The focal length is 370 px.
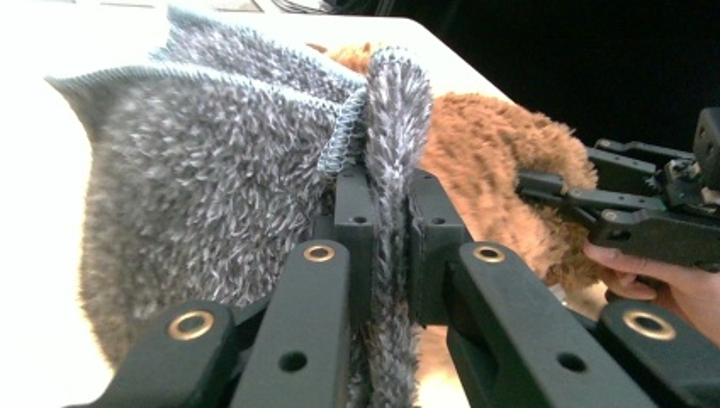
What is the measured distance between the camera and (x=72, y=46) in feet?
0.945

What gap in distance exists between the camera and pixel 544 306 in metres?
0.060

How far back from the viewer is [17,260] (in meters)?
0.179

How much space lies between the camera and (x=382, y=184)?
10.0 centimetres

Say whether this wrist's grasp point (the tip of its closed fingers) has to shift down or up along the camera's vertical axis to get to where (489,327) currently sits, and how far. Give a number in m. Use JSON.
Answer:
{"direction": "down", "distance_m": 0.025}

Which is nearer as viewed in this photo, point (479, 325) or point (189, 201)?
point (479, 325)

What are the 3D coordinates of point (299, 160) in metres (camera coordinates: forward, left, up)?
(0.125, 0.021, 0.015)

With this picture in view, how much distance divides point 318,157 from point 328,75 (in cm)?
3.2

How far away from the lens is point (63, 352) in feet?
0.534

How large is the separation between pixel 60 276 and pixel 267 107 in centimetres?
14.7

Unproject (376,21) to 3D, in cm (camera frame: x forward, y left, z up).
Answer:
(53.9, -2.3, 26.9)

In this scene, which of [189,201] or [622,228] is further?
[622,228]

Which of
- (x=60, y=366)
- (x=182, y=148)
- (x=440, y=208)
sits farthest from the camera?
(x=60, y=366)

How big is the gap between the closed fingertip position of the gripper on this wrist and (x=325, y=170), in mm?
21

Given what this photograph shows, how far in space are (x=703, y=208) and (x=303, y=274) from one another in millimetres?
219

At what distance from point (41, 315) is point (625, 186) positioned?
0.327 metres

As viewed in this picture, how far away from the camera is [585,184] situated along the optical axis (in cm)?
22.6

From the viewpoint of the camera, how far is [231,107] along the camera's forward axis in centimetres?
12.2

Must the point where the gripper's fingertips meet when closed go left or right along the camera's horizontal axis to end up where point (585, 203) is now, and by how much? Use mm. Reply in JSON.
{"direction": "right", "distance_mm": 122}

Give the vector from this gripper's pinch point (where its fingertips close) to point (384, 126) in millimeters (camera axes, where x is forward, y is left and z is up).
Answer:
(-5, -2, 17)

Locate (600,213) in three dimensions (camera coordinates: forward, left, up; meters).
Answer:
(0.199, -0.131, -0.005)

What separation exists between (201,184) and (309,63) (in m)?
0.059

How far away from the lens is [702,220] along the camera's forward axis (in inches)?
7.32

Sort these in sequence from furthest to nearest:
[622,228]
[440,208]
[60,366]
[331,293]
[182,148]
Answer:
1. [622,228]
2. [60,366]
3. [182,148]
4. [440,208]
5. [331,293]

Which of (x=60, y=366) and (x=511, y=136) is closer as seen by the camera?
(x=60, y=366)

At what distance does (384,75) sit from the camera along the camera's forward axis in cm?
10.3

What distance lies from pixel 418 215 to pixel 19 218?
220 mm
